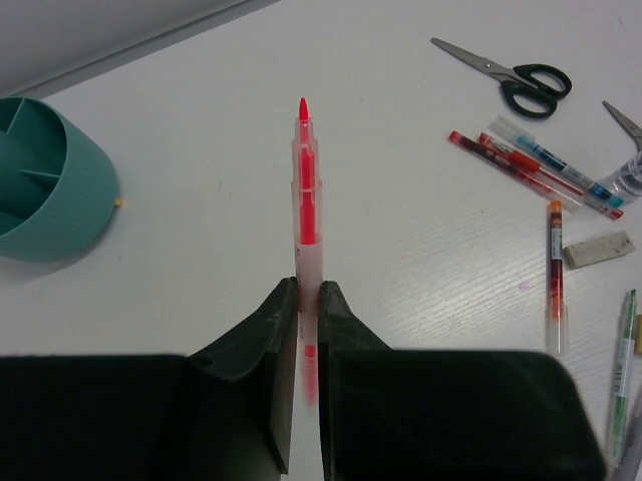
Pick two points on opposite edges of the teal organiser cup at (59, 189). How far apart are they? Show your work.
Actual span ≈ 14.2 cm
Opposite edges: (59, 114), (59, 259)
Apparent span = 259 − 114 = 145 px
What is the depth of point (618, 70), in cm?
40.3
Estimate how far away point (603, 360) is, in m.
0.325
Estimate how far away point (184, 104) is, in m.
0.459
